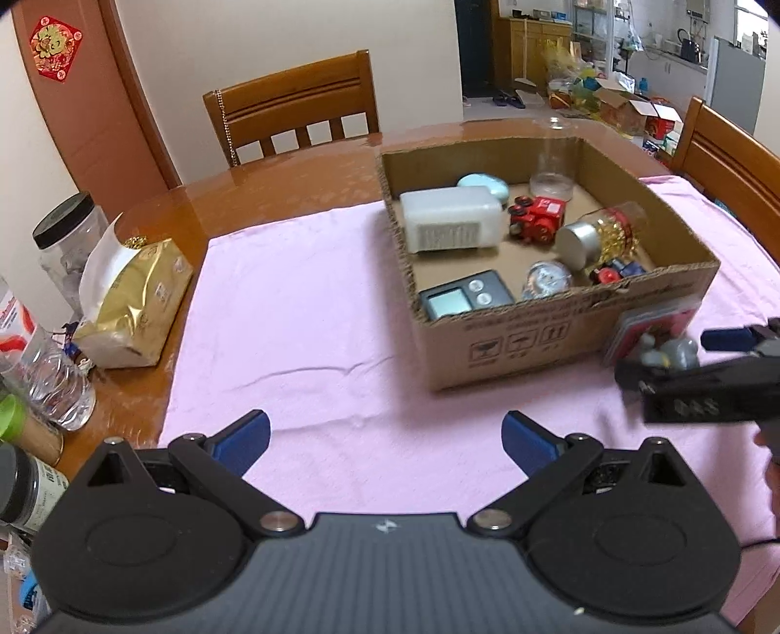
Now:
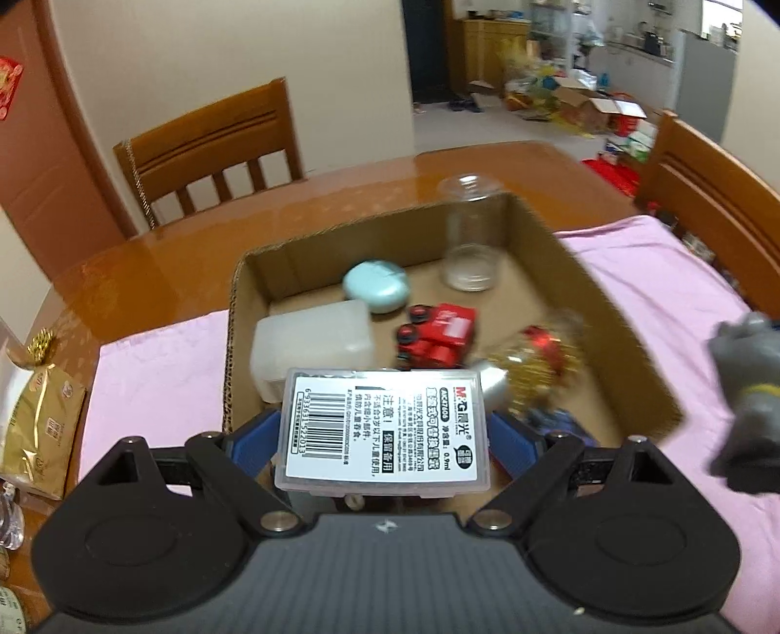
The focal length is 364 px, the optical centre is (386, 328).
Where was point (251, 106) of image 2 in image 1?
[337, 71]
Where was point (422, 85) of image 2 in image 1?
[468, 80]
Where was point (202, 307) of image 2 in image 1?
[321, 206]
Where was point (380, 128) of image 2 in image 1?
[431, 115]
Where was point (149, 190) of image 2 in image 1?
[235, 137]
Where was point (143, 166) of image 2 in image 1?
[232, 114]
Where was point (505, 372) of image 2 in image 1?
[595, 229]
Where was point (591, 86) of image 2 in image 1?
[630, 88]
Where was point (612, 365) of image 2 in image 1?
[664, 246]
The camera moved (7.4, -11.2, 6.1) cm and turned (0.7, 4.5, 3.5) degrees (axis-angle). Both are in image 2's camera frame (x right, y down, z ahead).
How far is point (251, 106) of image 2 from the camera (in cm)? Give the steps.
Match in image 1: (337, 71)
Lens distortion: too large to triangulate
Estimated depth ~ 59.1 cm
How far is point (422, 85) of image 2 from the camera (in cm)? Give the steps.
Match in image 1: (468, 80)
Lens distortion: too large to triangulate
Estimated depth ~ 316.2 cm
